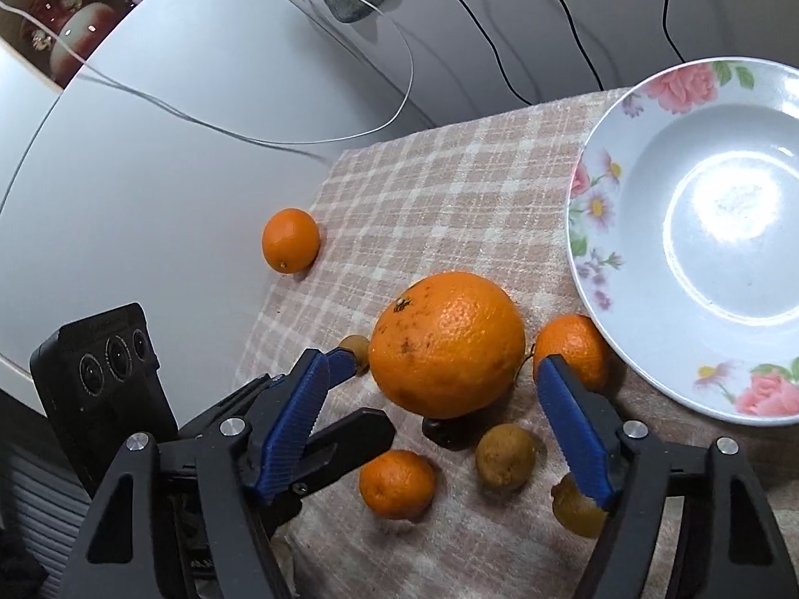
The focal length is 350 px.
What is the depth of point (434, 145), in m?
0.31
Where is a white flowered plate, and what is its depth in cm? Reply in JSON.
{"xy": [727, 194], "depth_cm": 11.9}
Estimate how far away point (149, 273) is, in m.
0.31
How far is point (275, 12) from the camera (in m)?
0.38
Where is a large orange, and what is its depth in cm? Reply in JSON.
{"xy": [447, 347], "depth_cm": 13.2}
